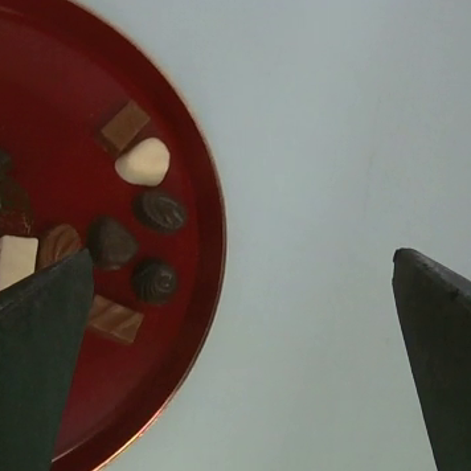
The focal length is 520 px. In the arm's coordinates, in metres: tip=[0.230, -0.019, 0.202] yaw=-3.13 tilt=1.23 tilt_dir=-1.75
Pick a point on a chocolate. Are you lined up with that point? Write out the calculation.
Chocolate: pixel (152, 281)
Going straight down, the gripper lands at: (100, 313)
Error right in the picture ≈ 0.030 m
Error up in the picture ≈ 0.021 m
Picture right, in the arm's axes = (cos(yaw), sin(yaw)) = (cos(-3.13), sin(-3.13)) = (-1.000, -0.012)
Picture up, in the arm's axes = (-sin(yaw), cos(yaw)) = (0.012, -1.000)
Move = error right × picture right + error up × picture up = 0.030 × (-1.000, -0.012) + 0.021 × (0.012, -1.000) = (-0.030, -0.021) m
Target = tip + move = (0.230, -0.019) + (-0.030, -0.021) = (0.200, -0.040) m
Distance to move = √((-0.030)² + (-0.021)²) = 0.037 m
Lined up (within 0.02 m)? 0.037 ≥ 0.02, so no
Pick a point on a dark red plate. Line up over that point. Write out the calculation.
Dark red plate: pixel (49, 73)
Going straight down, the gripper lands at: (100, 313)
Error right in the picture ≈ -0.041 m
Error up in the picture ≈ 0.150 m
Picture right, in the arm's axes = (cos(yaw), sin(yaw)) = (cos(-3.13), sin(-3.13)) = (-1.000, -0.012)
Picture up, in the arm's axes = (-sin(yaw), cos(yaw)) = (0.012, -1.000)
Move = error right × picture right + error up × picture up = -0.041 × (-1.000, -0.012) + 0.150 × (0.012, -1.000) = (0.043, -0.150) m
Target = tip + move = (0.230, -0.019) + (0.043, -0.150) = (0.273, -0.169) m
Distance to move = √(0.043² + (-0.150)²) = 0.156 m
Lined up before the move (within 0.02 m)? 0.156 ≥ 0.02, so no
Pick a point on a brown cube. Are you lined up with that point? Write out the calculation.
Brown cube: pixel (119, 131)
Going straight down, the gripper lands at: (100, 313)
Error right in the picture ≈ 0.003 m
Error up in the picture ≈ 0.113 m
Picture right, in the arm's axes = (cos(yaw), sin(yaw)) = (cos(-3.13), sin(-3.13)) = (-1.000, -0.012)
Picture up, in the arm's axes = (-sin(yaw), cos(yaw)) = (0.012, -1.000)
Move = error right × picture right + error up × picture up = 0.003 × (-1.000, -0.012) + 0.113 × (0.012, -1.000) = (-0.002, -0.113) m
Target = tip + move = (0.230, -0.019) + (-0.002, -0.113) = (0.228, -0.132) m
Distance to move = √((-0.002)² + (-0.113)²) = 0.113 m
Lined up (within 0.02 m)? 0.113 ≥ 0.02, so no
